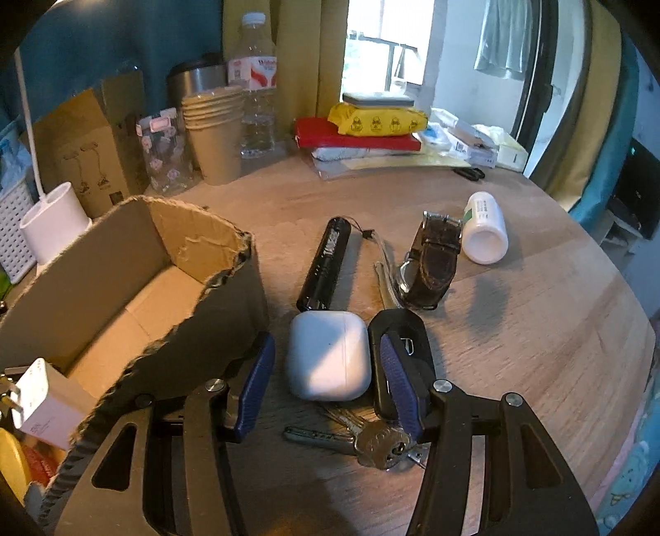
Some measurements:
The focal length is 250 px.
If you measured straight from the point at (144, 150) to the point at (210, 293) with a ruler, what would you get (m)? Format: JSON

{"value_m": 0.257}

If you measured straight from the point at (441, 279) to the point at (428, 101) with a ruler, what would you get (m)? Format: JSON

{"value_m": 2.285}

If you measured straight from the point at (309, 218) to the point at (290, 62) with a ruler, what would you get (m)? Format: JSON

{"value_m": 0.271}

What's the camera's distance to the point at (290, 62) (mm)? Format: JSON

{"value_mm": 284}

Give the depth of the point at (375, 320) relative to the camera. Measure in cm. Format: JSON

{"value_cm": 14.5}

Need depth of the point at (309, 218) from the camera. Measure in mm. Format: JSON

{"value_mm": 235}

